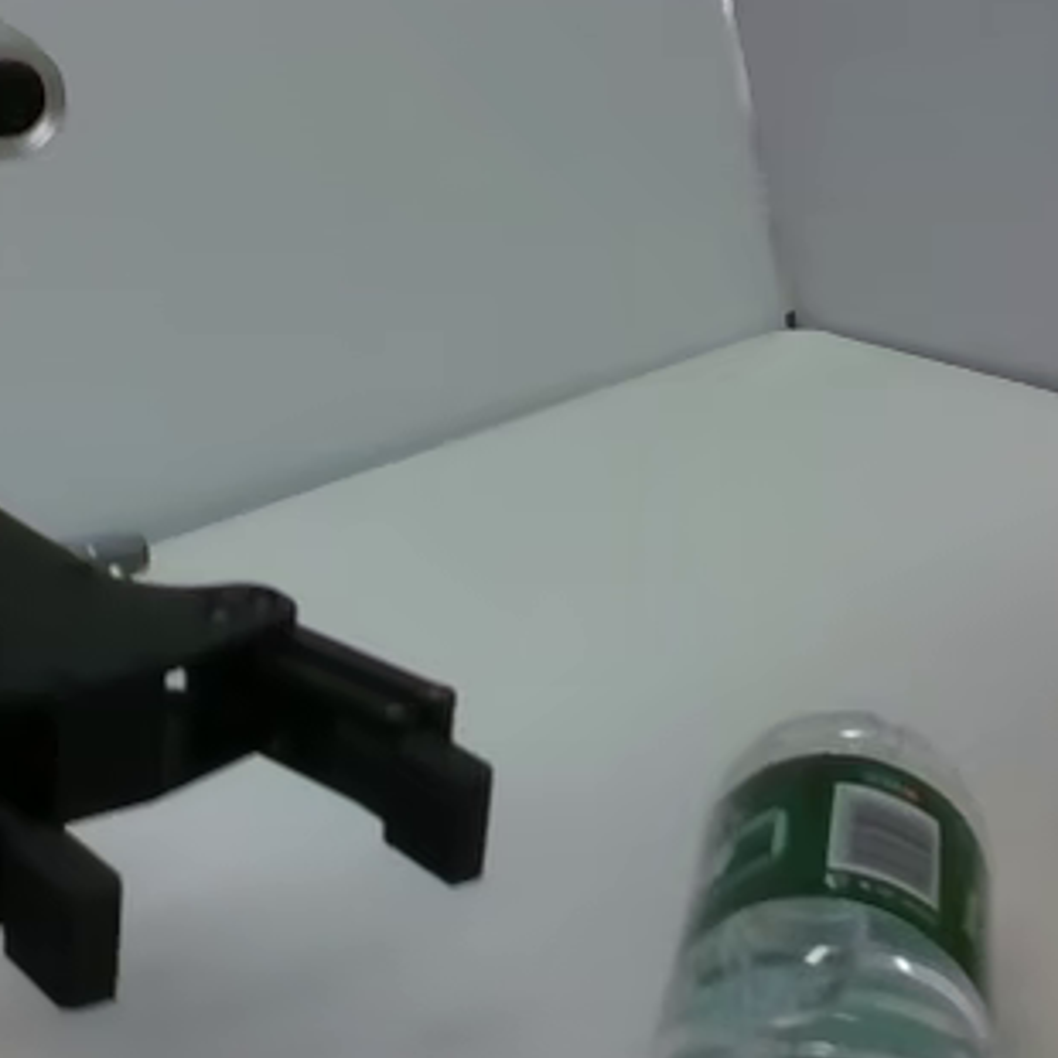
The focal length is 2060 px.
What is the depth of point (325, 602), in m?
0.758
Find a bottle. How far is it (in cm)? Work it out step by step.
Position in the image: (841, 970)
Edge pixels: (677, 960), (988, 960)
Span in the image = 988 − 677 = 311 px
Physical span ≈ 5.6 cm
Depth = focal length × physical span ÷ span in the image = 2060 × 5.6 ÷ 311 = 37.1 cm
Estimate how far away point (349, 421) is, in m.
0.906
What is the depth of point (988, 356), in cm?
82.4
